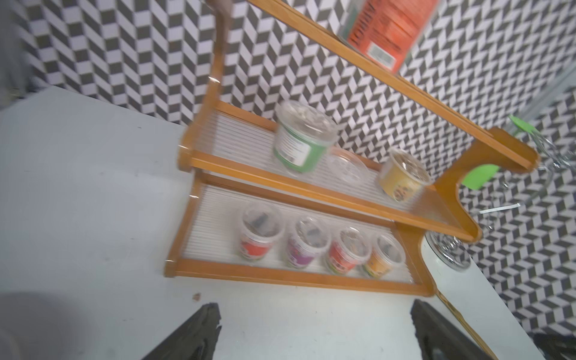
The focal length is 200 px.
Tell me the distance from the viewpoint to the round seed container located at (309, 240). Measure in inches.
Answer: 12.2 inches
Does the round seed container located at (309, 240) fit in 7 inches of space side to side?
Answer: yes
